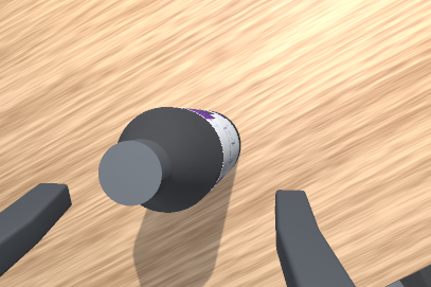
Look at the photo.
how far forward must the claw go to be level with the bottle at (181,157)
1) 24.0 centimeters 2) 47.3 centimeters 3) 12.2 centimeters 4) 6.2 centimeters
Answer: 4
